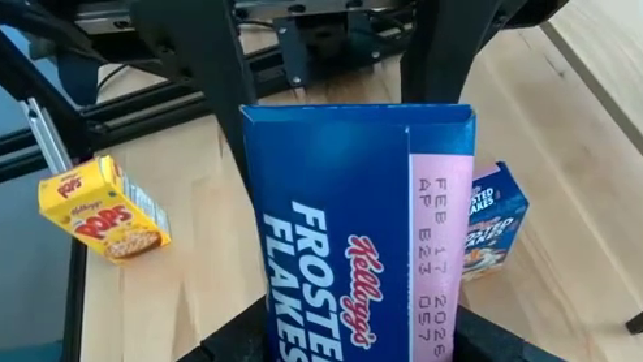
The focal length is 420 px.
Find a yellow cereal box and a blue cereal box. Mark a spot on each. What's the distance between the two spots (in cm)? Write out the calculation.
Yellow cereal box: at (93, 202), depth ≈ 40.5 cm
Blue cereal box: at (497, 199), depth ≈ 30.3 cm
Offset in the image plane ≈ 34.6 cm
Depth offset = 40.5 − 30.3 = 10.2 cm
Total distance = √(offset in the image plane² + depth offset²) = √(34.6² + 10.2²) = 36.1 cm
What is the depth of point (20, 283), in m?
1.60
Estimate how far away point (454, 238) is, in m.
0.07
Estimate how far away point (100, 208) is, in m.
0.42
